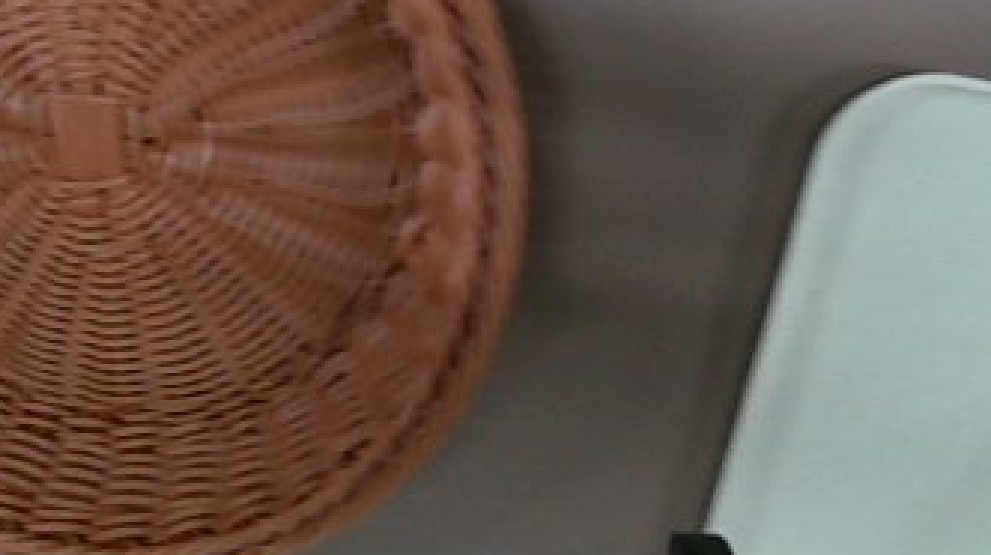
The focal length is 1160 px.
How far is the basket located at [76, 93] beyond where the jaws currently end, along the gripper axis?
23.3 cm
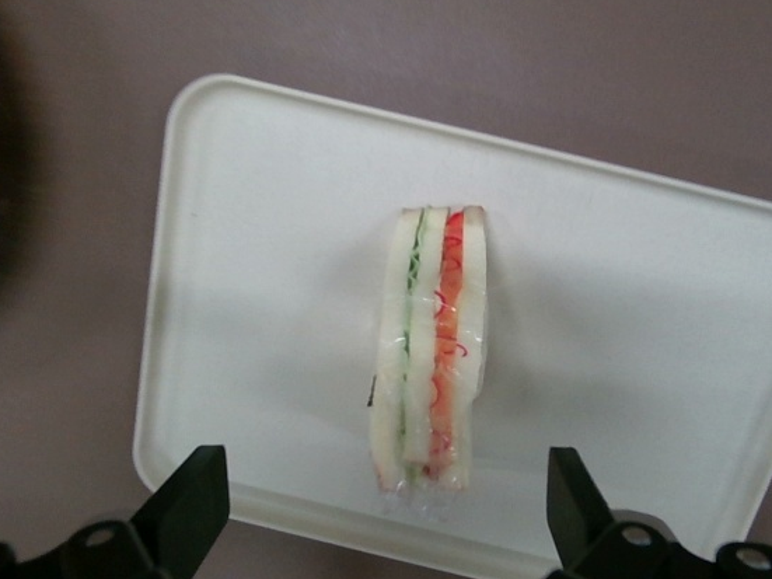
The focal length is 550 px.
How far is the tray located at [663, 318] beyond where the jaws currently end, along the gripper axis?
14.6 cm
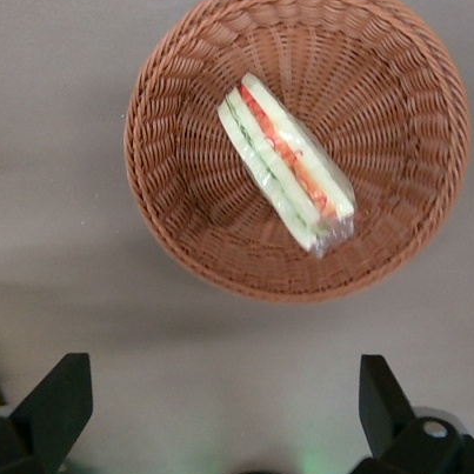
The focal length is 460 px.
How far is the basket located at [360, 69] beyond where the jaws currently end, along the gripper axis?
25.9 cm
